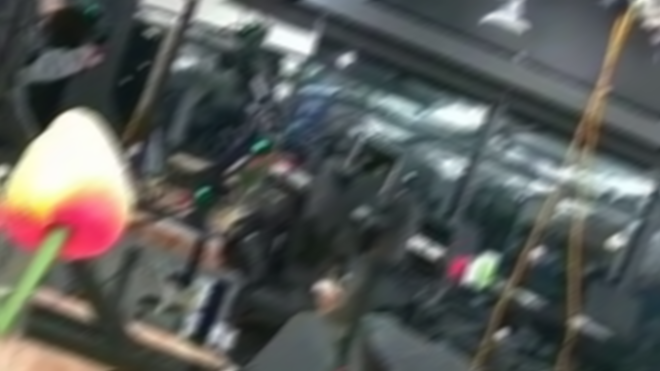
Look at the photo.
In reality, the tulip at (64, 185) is thirty-two millimetres wide.
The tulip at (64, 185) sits one hundred seventy-nine millimetres from the camera.
